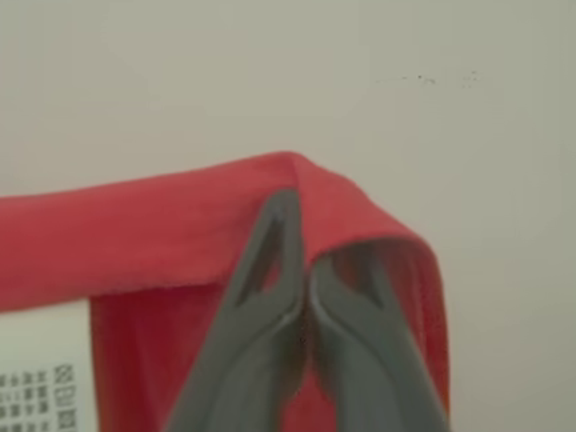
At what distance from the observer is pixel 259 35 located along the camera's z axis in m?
0.18

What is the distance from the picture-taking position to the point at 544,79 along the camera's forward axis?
0.563 feet

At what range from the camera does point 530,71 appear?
6.80 inches

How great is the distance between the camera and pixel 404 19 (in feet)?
0.59

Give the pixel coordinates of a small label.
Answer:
(18,419)

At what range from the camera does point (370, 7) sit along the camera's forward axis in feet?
0.60

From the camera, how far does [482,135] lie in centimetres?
16.7

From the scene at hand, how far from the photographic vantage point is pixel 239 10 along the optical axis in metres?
0.18
